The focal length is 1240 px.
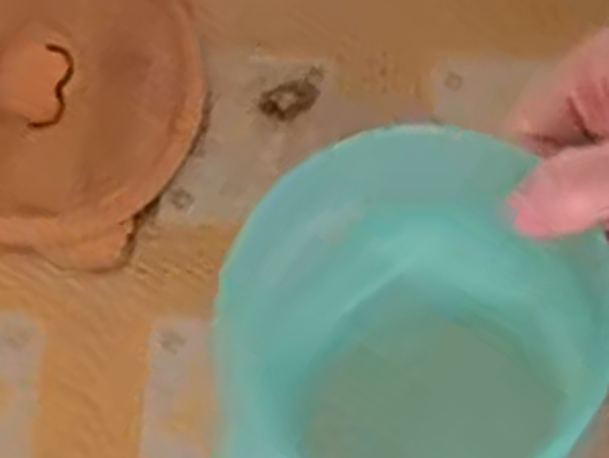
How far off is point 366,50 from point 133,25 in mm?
107

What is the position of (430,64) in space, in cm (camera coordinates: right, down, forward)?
(5.9, -7.7, 57.6)

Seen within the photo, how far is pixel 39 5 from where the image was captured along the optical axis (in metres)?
0.57

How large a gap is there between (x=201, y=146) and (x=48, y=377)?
0.12 meters

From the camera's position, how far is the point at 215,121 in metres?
0.57

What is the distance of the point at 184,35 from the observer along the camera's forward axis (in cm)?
56.3

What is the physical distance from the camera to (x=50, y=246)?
0.55m

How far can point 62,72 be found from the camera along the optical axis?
565mm

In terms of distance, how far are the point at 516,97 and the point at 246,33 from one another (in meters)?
0.13

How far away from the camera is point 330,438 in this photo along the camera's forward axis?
40.1 cm

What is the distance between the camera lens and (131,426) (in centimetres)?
54.0

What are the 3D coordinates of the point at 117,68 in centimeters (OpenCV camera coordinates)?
(-8.3, -7.2, 56.1)

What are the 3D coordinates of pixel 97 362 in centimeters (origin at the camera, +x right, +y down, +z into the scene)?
(-8.7, 5.6, 54.5)

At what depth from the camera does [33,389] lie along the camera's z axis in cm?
54.0

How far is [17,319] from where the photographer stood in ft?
1.79
